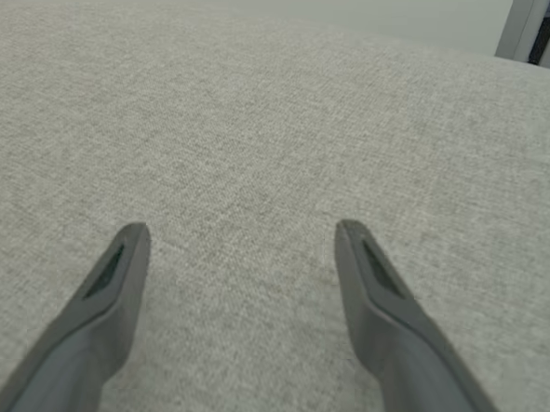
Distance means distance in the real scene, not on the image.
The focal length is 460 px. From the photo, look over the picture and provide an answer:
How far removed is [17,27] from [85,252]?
0.199 metres

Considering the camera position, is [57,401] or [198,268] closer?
[57,401]

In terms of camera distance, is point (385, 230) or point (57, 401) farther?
point (385, 230)

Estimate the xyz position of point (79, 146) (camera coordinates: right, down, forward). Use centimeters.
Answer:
(-7.1, -2.2, 16.1)

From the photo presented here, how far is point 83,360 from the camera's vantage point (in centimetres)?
7.1

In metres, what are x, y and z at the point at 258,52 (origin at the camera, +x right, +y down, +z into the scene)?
(-0.009, -0.077, 0.228)

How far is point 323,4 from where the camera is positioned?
55.1cm

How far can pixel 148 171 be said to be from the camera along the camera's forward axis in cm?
15.2

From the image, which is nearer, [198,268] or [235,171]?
[198,268]

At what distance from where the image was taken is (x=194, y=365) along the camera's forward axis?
0.101 m

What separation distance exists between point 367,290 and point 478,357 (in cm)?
3.7

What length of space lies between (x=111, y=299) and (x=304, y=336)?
0.046 metres

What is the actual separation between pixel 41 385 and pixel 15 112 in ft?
0.491

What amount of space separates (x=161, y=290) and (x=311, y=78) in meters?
0.128

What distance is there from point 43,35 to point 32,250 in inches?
6.66

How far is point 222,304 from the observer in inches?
4.44

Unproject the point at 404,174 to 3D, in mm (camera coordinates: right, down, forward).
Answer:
(42, -11, 154)

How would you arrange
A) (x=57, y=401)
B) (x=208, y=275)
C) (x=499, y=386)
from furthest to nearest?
(x=208, y=275) > (x=499, y=386) > (x=57, y=401)

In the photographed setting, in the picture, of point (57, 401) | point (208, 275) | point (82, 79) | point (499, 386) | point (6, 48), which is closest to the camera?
point (57, 401)

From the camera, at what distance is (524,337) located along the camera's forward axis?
0.357ft

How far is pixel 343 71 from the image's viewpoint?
212mm

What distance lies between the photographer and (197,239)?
0.425 feet

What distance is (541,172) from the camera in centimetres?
15.6
